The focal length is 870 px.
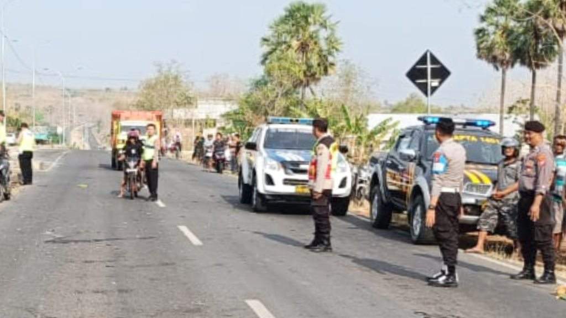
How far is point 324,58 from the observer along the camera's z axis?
4412 centimetres

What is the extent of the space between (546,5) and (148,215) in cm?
1417

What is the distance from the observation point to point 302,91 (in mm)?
45500

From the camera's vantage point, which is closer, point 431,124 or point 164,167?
point 431,124

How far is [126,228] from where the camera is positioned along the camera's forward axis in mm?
14875

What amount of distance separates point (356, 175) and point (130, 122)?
1615 cm

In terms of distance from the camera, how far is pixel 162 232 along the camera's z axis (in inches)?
567

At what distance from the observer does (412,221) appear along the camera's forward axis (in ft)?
45.9

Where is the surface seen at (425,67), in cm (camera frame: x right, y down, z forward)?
(278, -179, 1692)

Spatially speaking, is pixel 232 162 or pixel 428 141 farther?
pixel 232 162

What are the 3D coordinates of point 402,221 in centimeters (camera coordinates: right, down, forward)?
(248, 130, 1802)

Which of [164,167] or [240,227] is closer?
[240,227]

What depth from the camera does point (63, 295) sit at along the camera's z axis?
29.2ft

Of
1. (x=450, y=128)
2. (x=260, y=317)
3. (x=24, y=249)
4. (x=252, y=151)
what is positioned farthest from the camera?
(x=252, y=151)

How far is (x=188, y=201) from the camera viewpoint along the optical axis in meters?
20.7

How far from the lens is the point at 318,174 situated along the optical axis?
12422 mm

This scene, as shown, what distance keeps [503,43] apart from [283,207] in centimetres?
2834

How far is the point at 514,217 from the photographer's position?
1263 centimetres

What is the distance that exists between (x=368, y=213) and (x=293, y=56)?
2528 cm

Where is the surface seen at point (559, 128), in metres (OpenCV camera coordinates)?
(5.67, -0.63, 17.83)

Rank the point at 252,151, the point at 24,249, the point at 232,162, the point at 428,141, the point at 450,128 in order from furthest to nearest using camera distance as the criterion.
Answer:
the point at 232,162, the point at 252,151, the point at 428,141, the point at 24,249, the point at 450,128

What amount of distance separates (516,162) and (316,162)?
9.45 feet

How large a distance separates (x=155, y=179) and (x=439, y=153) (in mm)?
11190
